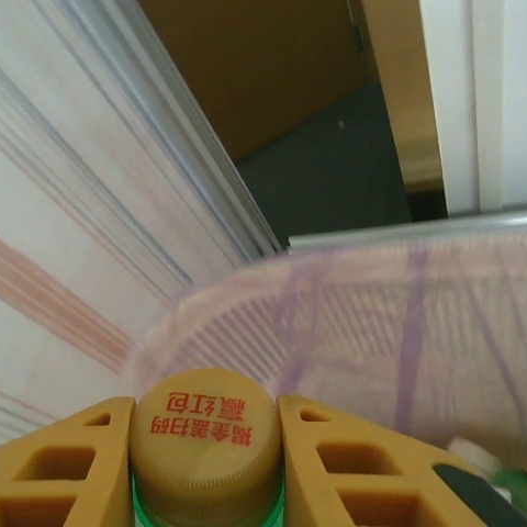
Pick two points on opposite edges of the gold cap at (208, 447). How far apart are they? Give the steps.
Real span ≈ 2.6 cm
Edges: (130, 447), (281, 447)
Span in pixels = 281 − 130 = 151 px
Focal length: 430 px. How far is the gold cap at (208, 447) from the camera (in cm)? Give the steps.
Depth = focal length × real span ÷ span in pixels = 430 × 2.6 ÷ 151 = 7.4 cm
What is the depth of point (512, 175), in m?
0.523
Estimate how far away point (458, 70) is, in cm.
43.3
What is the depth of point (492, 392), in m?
0.251
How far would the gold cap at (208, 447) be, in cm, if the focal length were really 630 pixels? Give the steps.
Depth = focal length × real span ÷ span in pixels = 630 × 2.6 ÷ 151 = 10.8 cm
